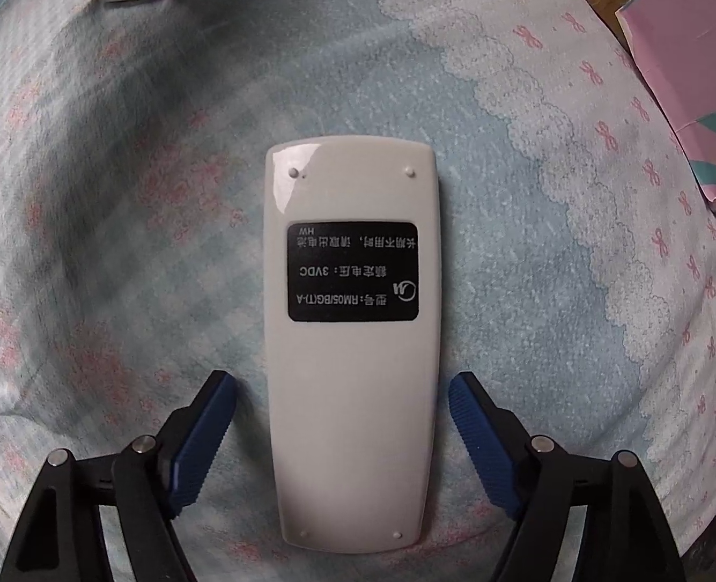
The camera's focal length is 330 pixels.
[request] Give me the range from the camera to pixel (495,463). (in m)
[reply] 0.07 m
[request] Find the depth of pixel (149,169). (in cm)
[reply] 11 cm
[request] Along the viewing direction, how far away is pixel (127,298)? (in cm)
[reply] 11 cm
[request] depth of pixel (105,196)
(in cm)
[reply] 11 cm
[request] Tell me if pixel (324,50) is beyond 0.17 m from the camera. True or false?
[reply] false
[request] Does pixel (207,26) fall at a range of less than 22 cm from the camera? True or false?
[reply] true
